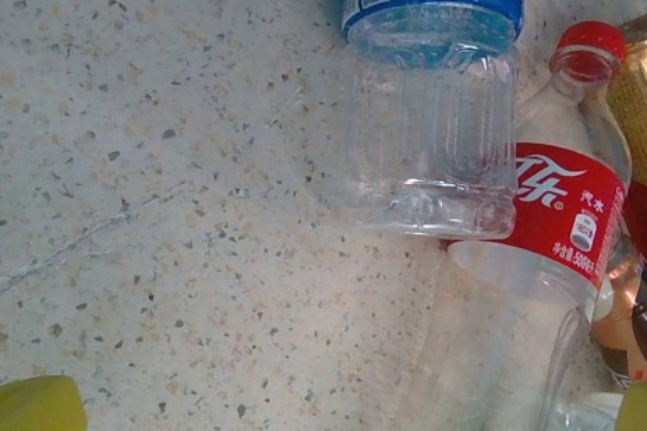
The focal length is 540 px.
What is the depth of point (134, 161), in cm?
16.8
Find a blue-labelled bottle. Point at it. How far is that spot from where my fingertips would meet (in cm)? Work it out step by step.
Where the fingertips would meet: at (348, 408), depth ≈ 9.3 cm
Blue-labelled bottle: at (432, 13), depth ≈ 17.2 cm
Forward = object depth − fingertip depth = 17.2 − 9.3 = 7.9 cm
Right of the fingertips ≈ 2.8 cm
Down from the fingertips ≈ -9.6 cm
Total distance = √(forward² + right² + down²) = √(7.9² + 2.8² + (-9.6)²) = 12.7 cm
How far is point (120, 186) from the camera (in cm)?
16.6
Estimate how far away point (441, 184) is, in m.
0.175
